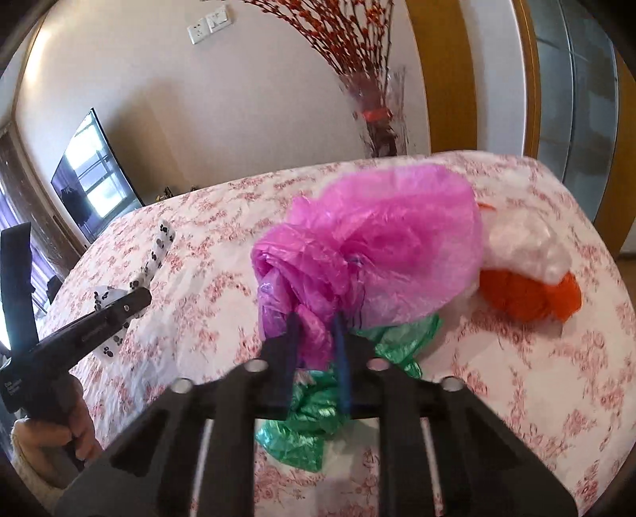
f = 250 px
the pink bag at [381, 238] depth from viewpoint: 11.4 cm
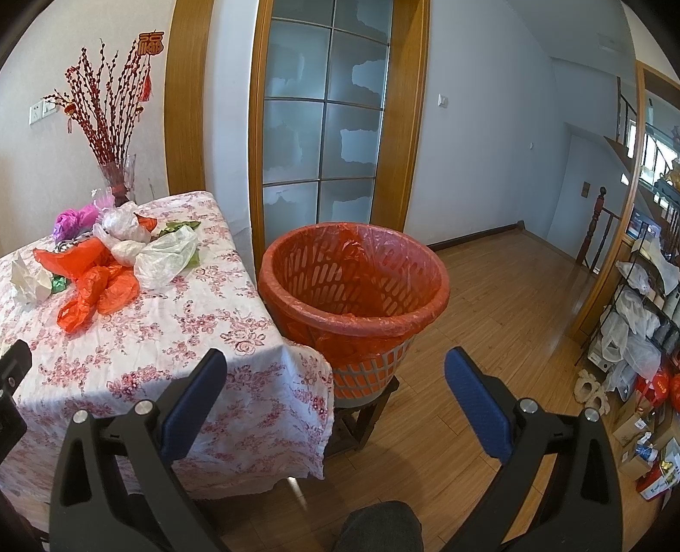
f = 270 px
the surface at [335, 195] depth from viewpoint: 174.8 cm
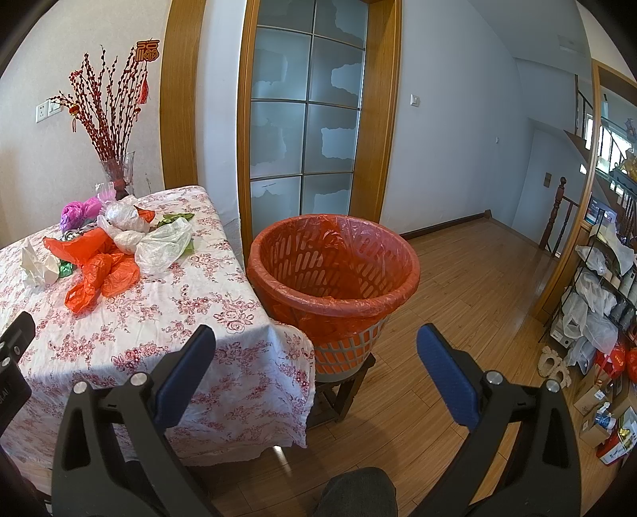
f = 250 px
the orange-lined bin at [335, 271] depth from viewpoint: 57.1 cm
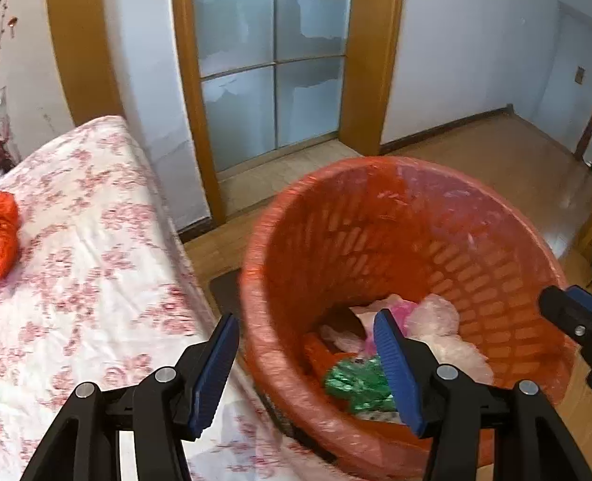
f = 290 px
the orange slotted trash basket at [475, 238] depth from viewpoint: 28.6 cm
